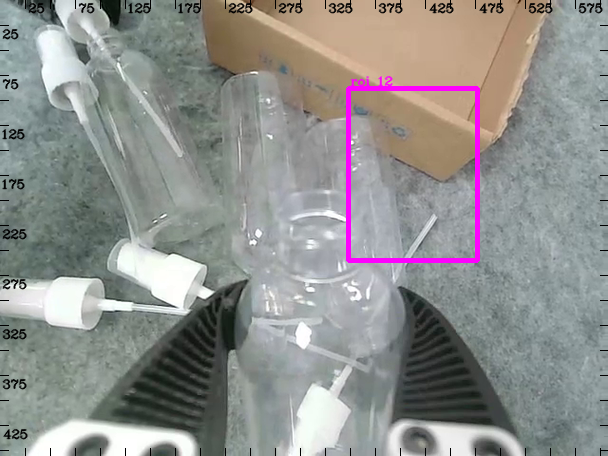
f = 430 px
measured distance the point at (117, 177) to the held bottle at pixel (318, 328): 15.4 cm.
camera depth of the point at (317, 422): 12.0 cm.
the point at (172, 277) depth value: 19.2 cm.
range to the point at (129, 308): 20.1 cm.
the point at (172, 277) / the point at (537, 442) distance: 19.4 cm.
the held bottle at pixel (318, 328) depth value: 12.0 cm.
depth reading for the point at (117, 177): 22.2 cm.
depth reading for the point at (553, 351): 22.6 cm.
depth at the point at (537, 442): 21.2 cm.
